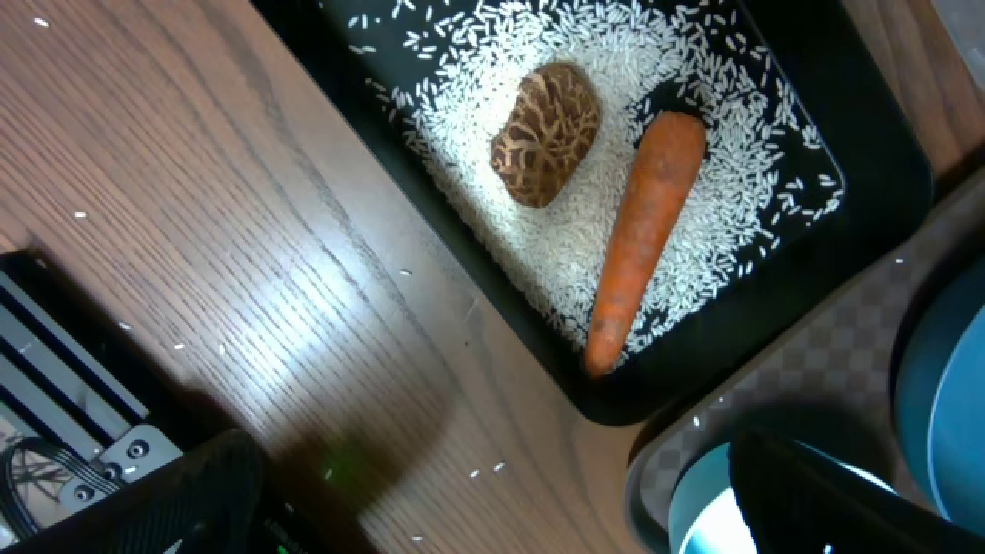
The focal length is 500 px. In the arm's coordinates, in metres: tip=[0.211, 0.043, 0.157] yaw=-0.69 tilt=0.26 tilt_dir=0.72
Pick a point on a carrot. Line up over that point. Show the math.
Carrot: pixel (671, 146)
Where the gripper would land: (480, 285)
Gap right in the image ≈ 0.081 m
Gap up in the image ≈ 0.065 m
Image right, in the arm's axes = (cos(yaw), sin(yaw)) = (cos(-0.69), sin(-0.69)) = (0.771, -0.637)
Image up, in the arm's axes = (-sin(yaw), cos(yaw)) = (0.637, 0.771)
Move = gap right * image right + gap up * image up = 0.081 * (0.771, -0.637) + 0.065 * (0.637, 0.771) = (0.104, -0.001) m
New position = tip + move = (0.211, 0.043) + (0.104, -0.001) = (0.315, 0.042) m
Distance to move = sqrt(0.104^2 + (-0.001)^2) = 0.104 m
Lined up before moving (within 0.02 m)? 0.104 >= 0.02, so no
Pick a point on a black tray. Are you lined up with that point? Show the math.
Black tray: pixel (805, 30)
Where the gripper would land: (480, 285)
Gap right in the image ≈ 0.138 m
Gap up in the image ≈ 0.115 m
Image right, in the arm's axes = (cos(yaw), sin(yaw)) = (cos(-0.69), sin(-0.69)) = (0.771, -0.637)
Image up, in the arm's axes = (-sin(yaw), cos(yaw)) = (0.637, 0.771)
Move = gap right * image right + gap up * image up = 0.138 * (0.771, -0.637) + 0.115 * (0.637, 0.771) = (0.180, 0.001) m
New position = tip + move = (0.211, 0.043) + (0.180, 0.001) = (0.391, 0.044) m
Distance to move = sqrt(0.180^2 + 0.001^2) = 0.180 m
Lined up (within 0.02 m)? 0.180 >= 0.02, so no
